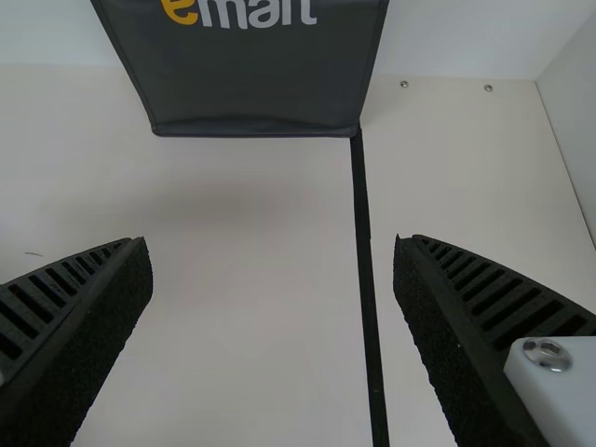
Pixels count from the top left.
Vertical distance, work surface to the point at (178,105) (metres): 0.058
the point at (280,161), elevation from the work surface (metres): 0.000
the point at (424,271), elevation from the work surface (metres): 0.341
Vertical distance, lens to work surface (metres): 0.430
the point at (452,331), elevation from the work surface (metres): 0.353
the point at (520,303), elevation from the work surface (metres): 0.353
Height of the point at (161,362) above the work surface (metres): 0.000
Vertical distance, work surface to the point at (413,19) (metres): 0.099
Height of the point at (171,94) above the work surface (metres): 0.079
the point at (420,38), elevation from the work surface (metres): 0.069
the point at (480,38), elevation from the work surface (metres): 0.075
